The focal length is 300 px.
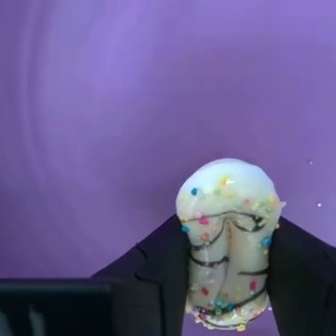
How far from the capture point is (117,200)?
0.318 feet

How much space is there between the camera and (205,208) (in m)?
0.079

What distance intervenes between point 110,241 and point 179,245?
3.1 centimetres

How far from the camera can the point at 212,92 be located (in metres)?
0.088

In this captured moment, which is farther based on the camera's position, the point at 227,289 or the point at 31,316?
the point at 227,289

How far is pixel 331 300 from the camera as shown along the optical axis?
0.054 meters

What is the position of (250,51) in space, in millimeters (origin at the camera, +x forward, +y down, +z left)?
(83, -33, -23)

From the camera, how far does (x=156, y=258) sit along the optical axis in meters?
0.069

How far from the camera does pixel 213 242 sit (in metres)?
0.081

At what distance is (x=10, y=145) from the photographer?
0.291 ft

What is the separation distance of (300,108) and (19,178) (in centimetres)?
8.4

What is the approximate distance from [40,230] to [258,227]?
0.064m

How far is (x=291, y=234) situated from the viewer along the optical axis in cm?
7.9

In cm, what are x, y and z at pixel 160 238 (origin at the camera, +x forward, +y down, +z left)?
(8.0, 1.8, 0.2)

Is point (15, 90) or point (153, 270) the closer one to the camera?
point (153, 270)

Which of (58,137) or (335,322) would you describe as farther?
(58,137)

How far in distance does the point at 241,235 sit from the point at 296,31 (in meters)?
0.058
